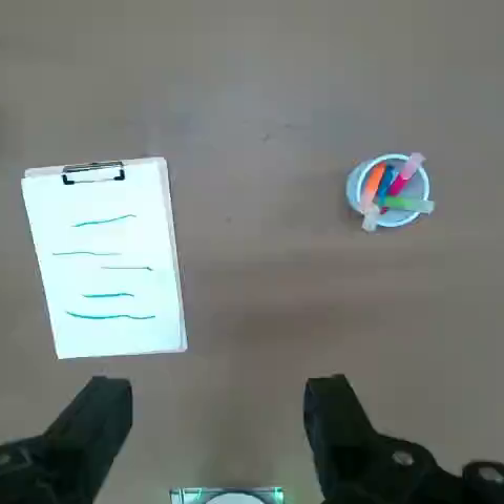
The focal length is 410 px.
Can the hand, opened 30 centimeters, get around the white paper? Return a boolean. True
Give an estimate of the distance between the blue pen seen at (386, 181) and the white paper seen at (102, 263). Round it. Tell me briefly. Straight line: 44 centimeters.
